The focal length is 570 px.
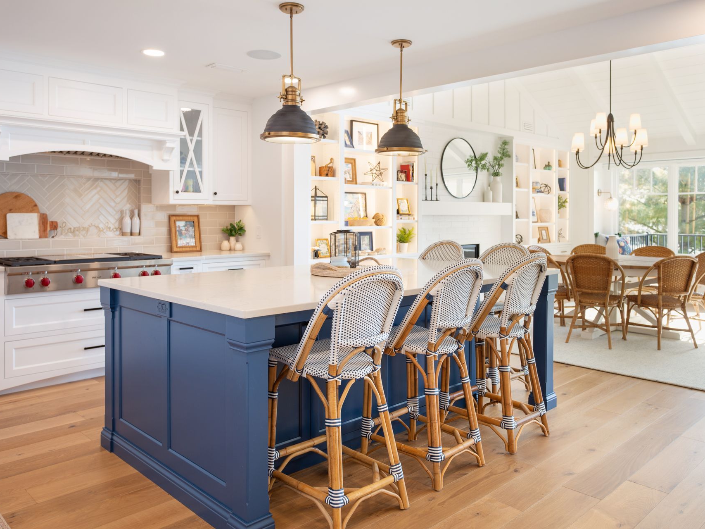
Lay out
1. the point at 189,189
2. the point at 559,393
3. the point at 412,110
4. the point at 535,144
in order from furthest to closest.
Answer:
the point at 535,144 > the point at 412,110 > the point at 189,189 > the point at 559,393

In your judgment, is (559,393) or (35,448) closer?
(35,448)

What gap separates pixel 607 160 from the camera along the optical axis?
9.52 meters

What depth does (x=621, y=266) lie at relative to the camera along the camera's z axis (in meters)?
5.74

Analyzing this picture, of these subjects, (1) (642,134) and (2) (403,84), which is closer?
(2) (403,84)

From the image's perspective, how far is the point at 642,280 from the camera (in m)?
5.61

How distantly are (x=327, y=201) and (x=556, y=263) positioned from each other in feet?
8.14

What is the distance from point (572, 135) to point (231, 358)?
824 cm

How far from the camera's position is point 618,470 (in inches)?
111

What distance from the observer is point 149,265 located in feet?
15.7

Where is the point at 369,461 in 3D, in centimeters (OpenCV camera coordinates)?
(8, 90, 262)

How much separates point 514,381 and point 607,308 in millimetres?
1784

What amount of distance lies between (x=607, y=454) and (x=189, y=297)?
2.30 meters

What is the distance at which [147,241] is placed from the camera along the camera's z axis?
5436 millimetres

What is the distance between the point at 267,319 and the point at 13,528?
4.47 ft

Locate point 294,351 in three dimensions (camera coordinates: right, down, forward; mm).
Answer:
(-253, 379, 2509)

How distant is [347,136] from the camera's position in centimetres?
600

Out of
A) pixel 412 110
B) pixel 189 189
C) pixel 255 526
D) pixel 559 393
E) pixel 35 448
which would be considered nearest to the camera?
pixel 255 526

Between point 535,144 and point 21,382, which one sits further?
point 535,144

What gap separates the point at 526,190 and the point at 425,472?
20.9 ft

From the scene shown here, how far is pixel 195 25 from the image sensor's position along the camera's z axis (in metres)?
3.61

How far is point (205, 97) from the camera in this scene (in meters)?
5.39

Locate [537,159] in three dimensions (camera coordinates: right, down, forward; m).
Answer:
(2.91, -1.65, 8.95)
